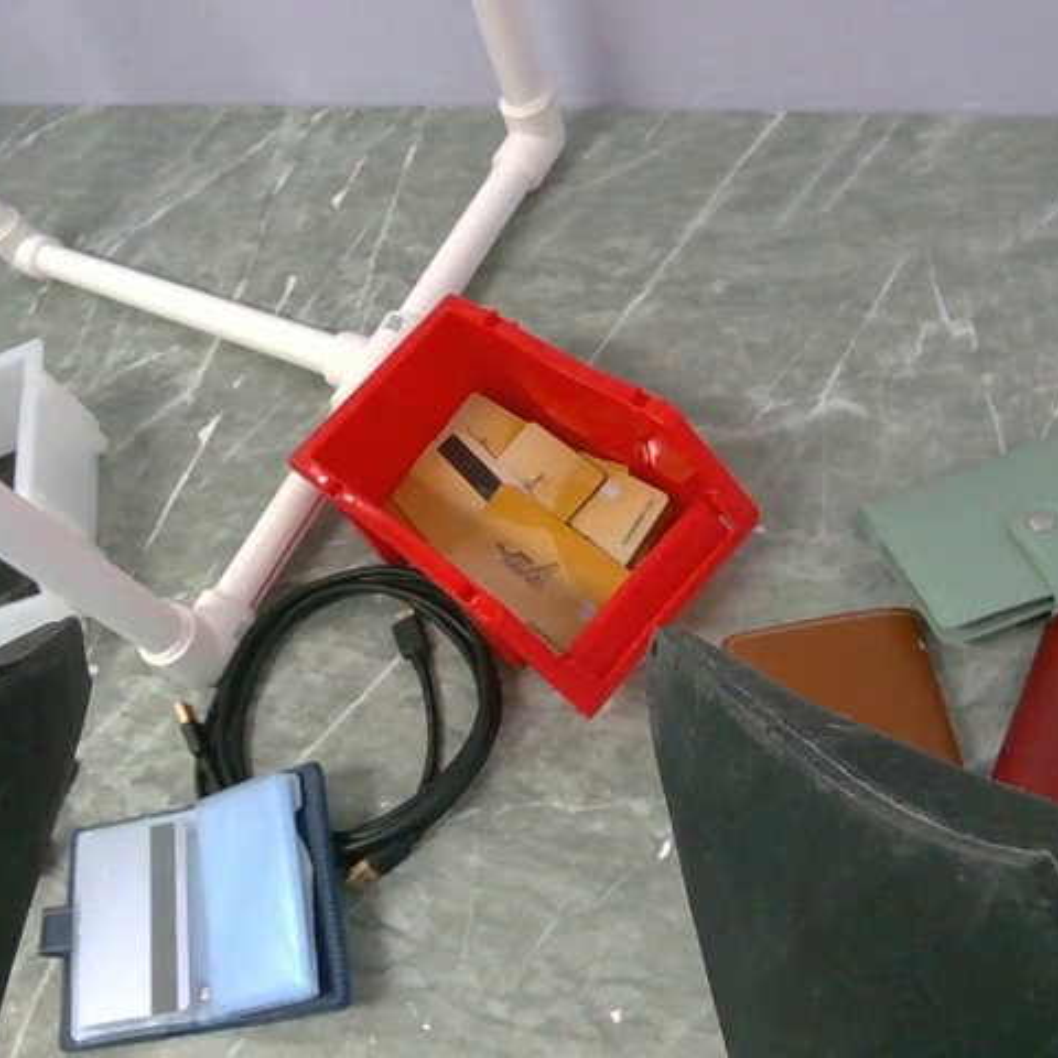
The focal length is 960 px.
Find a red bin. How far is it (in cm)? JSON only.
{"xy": [468, 353], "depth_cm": 49.5}
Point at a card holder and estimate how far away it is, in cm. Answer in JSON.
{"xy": [1021, 534], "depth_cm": 37.5}
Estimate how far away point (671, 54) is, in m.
0.569
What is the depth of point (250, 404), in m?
0.605
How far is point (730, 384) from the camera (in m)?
0.491
